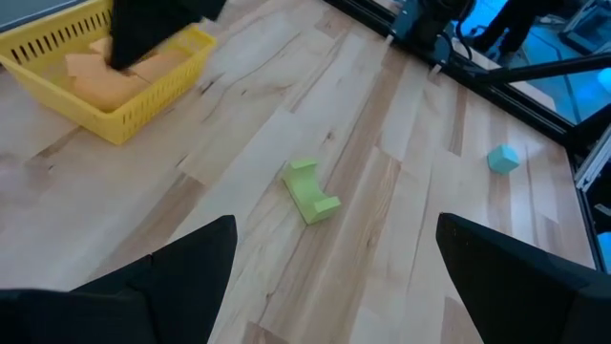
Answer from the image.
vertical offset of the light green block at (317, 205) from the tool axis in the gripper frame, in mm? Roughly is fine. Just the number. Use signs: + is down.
72
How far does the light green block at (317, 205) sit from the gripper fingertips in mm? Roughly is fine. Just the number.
185
